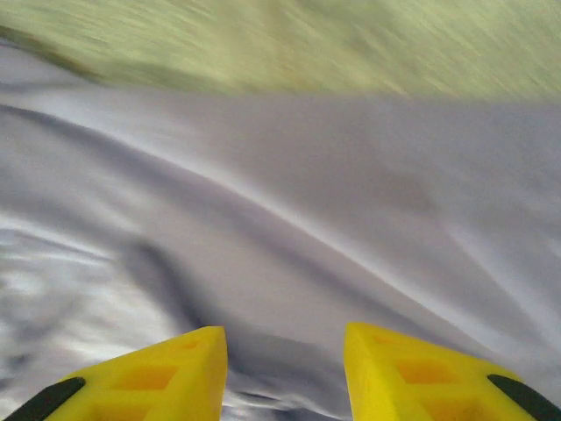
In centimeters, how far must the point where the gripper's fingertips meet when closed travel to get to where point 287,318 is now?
7.6

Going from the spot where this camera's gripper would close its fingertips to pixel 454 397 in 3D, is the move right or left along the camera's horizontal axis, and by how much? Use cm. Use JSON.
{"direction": "right", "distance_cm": 2.9}

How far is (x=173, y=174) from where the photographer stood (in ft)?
0.58

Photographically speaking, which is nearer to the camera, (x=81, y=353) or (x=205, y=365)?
(x=205, y=365)

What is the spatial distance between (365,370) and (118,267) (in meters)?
0.17

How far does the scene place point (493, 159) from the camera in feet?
0.43

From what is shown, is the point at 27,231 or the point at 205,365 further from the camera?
the point at 27,231

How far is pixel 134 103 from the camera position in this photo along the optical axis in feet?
0.58

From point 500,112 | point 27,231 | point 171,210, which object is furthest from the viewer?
point 27,231

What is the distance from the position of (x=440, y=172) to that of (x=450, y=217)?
0.02 meters

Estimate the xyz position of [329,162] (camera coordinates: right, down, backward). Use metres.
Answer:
(0.021, -0.021, -0.152)

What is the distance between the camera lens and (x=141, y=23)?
168 millimetres

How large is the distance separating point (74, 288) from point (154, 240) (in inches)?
2.85

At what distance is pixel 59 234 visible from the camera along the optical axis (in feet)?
0.68

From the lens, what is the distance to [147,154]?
180 mm

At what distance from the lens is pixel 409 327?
0.15 m

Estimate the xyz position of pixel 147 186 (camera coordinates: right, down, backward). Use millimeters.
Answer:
(-72, -13, -183)

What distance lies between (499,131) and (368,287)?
0.271 feet

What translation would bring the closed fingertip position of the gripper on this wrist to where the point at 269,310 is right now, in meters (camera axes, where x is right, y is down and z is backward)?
(-0.007, 0.014, -0.076)

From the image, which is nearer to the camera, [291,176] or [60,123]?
[291,176]

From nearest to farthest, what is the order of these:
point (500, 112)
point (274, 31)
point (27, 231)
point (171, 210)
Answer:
point (500, 112) < point (274, 31) < point (171, 210) < point (27, 231)

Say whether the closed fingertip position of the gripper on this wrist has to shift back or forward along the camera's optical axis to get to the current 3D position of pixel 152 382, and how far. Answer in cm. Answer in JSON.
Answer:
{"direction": "back", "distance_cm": 2.1}

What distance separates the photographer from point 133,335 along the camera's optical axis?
20.3 centimetres

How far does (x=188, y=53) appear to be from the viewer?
163mm

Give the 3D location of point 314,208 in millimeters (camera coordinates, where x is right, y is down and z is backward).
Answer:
(15, -1, -157)

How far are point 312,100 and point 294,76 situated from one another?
13mm

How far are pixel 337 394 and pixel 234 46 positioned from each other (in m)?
0.17
